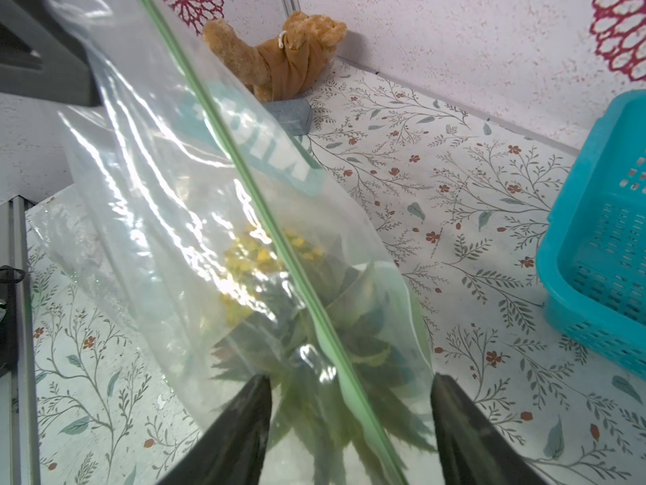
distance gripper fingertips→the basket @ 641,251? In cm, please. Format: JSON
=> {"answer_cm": 38.0}
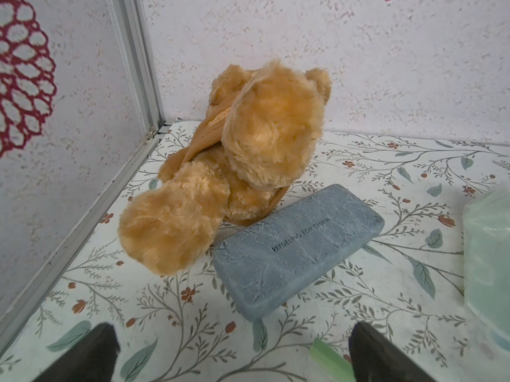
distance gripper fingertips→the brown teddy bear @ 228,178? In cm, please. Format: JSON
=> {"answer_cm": 15.6}
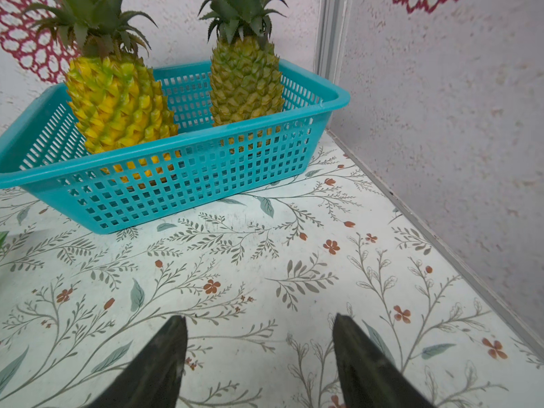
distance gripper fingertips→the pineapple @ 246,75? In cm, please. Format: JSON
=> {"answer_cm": 27.8}
